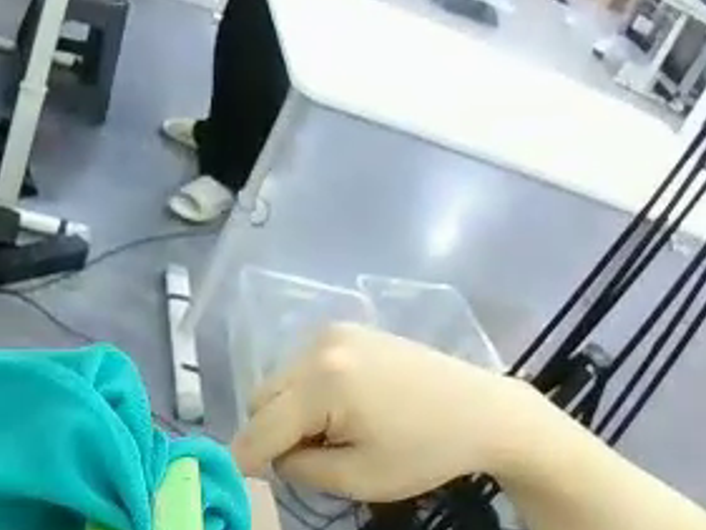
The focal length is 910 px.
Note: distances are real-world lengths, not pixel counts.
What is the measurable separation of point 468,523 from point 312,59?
117.4cm

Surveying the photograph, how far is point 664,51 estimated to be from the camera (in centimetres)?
641.4

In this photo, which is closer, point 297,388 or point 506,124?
point 297,388

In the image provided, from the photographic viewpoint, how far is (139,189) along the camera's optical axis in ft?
8.738

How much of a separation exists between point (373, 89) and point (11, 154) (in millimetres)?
1028

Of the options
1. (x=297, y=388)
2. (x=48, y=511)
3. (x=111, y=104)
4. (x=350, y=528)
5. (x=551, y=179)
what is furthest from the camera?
(x=111, y=104)

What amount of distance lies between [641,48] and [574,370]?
19.170 feet

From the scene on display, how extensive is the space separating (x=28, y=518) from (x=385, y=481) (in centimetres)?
28.9

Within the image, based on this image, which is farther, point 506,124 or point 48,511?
point 506,124

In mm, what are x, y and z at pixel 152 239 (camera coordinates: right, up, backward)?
(-555, 71, -2503)

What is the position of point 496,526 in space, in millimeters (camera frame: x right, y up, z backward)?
(365, -632, -2175)

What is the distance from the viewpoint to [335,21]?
1825 millimetres

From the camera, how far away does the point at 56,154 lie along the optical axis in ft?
8.565

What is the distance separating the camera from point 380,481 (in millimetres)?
409

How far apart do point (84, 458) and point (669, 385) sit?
3307mm

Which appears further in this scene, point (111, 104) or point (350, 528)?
point (111, 104)

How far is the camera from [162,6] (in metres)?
3.821

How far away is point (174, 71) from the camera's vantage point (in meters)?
3.373

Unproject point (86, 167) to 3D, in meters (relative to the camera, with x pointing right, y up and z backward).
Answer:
(-0.786, 0.296, -2.637)

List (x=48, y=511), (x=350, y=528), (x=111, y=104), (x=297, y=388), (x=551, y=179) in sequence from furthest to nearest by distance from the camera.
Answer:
1. (x=111, y=104)
2. (x=350, y=528)
3. (x=551, y=179)
4. (x=297, y=388)
5. (x=48, y=511)

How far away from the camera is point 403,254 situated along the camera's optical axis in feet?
8.279

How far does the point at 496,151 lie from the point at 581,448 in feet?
4.154

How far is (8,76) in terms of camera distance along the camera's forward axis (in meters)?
2.805
